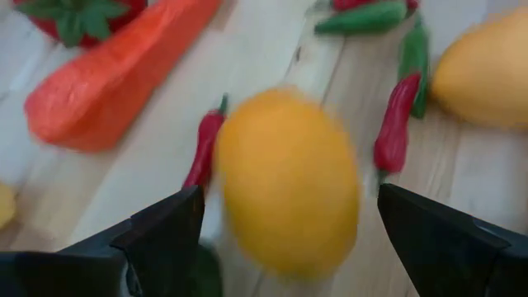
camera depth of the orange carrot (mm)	123
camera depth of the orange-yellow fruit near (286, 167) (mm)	95
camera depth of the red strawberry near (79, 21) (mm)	133
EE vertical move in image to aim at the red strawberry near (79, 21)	up
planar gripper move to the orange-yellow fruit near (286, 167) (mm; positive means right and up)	(-3, +17)
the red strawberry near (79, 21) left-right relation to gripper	left
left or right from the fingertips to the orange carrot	left
